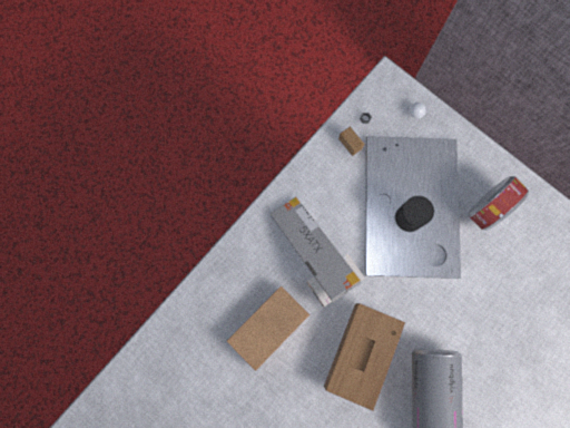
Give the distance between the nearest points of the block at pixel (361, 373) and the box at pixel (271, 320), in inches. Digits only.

2

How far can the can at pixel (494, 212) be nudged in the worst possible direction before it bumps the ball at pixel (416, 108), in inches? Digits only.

6

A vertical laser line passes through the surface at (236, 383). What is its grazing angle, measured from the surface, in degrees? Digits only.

90

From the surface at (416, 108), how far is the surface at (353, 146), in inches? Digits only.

5

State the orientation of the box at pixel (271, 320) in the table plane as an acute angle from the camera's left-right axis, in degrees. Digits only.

45

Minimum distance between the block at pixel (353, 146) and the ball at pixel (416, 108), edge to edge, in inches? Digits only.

4

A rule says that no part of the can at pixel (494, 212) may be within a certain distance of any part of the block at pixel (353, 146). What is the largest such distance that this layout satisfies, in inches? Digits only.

7

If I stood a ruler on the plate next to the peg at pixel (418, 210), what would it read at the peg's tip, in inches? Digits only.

2

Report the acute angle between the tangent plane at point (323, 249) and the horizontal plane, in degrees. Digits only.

21

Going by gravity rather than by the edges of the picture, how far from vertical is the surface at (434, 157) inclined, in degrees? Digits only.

90

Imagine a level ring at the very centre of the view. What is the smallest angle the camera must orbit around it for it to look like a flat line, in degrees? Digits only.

79

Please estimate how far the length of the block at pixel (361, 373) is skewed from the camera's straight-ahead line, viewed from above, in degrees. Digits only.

24

